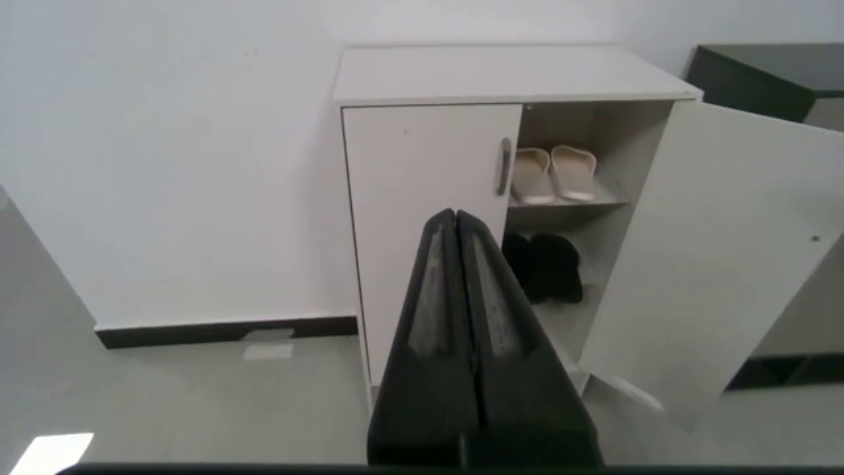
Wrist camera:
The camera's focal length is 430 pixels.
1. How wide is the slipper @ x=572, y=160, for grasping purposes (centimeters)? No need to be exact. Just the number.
8
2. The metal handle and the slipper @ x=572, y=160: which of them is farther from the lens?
slipper
